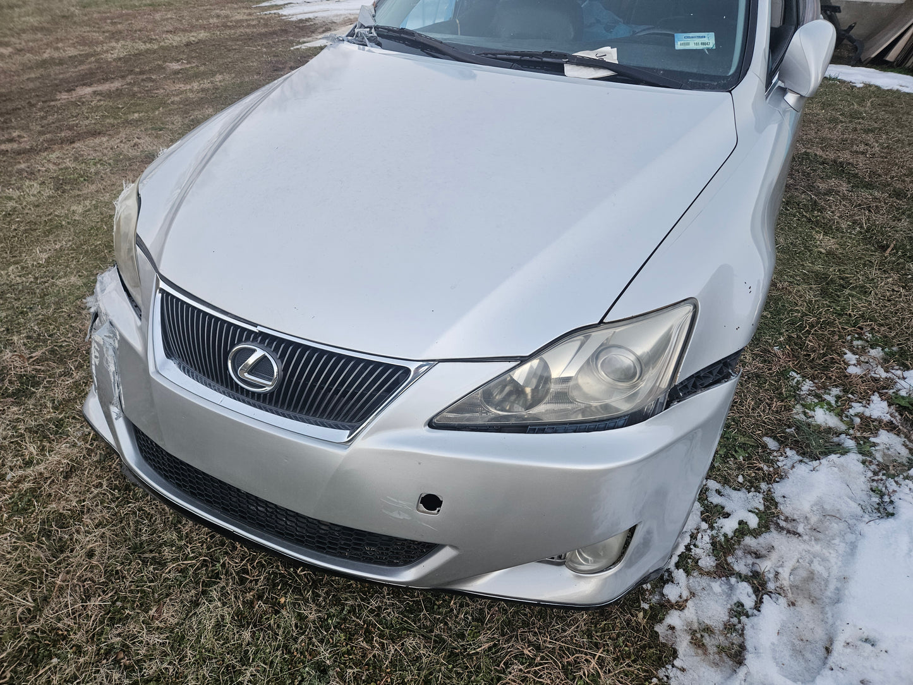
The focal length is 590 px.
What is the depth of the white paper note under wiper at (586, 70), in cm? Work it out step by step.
Endpoints: (563, 68), (617, 59)
Physical span ≈ 17.5 cm
Apparent span = √((617 − 563)² + (68 − 59)²) = 55 px
Distance = focal length × physical span ÷ apparent span = 590 × 17.5 ÷ 55 = 187.7 cm
